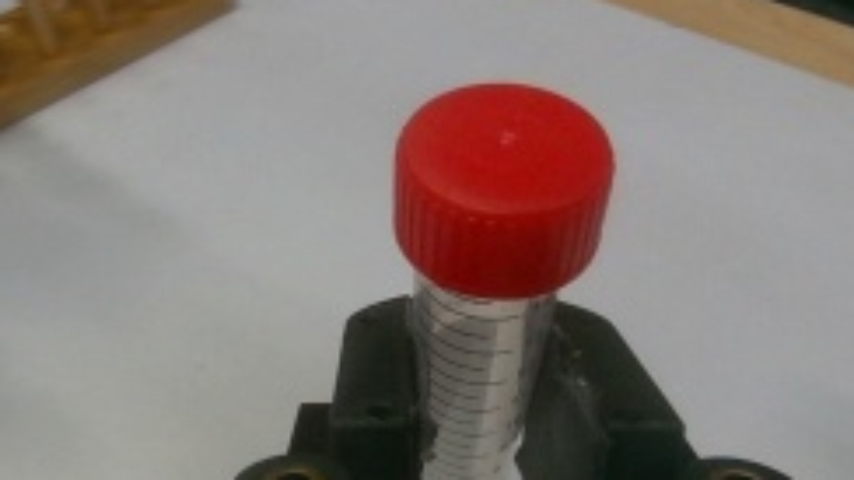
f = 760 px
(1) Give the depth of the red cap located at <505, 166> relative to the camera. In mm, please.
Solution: 62 mm from the camera.
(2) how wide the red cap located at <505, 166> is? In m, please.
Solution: 0.017 m or so.
